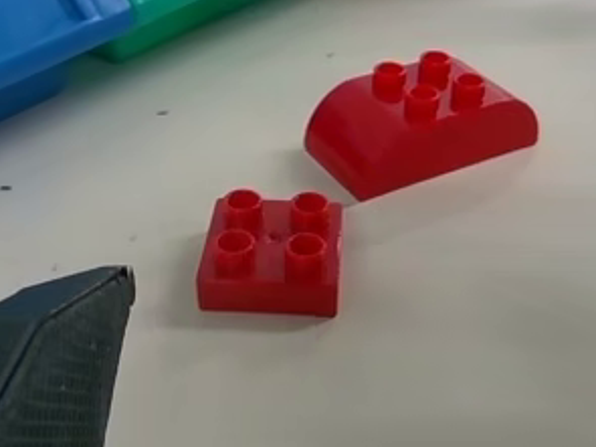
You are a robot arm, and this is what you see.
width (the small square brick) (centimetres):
3
